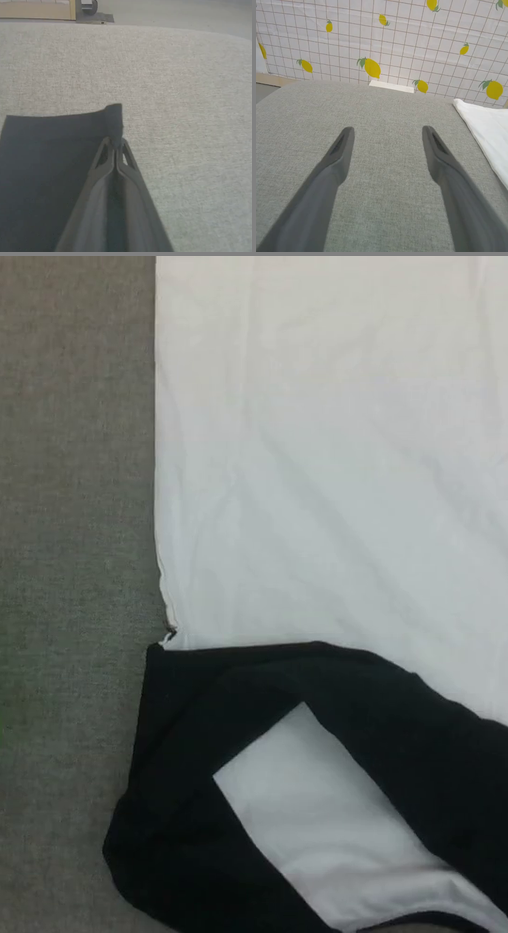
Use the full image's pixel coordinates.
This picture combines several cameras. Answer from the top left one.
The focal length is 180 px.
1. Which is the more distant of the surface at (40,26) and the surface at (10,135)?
The surface at (40,26)
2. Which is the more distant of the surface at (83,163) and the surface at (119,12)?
The surface at (119,12)
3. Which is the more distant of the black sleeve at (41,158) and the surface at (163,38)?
The surface at (163,38)
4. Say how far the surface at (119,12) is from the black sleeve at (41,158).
~808 mm
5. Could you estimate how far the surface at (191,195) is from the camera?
~147 mm
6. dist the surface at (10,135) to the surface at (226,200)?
~188 mm
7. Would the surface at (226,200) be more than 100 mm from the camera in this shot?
Yep
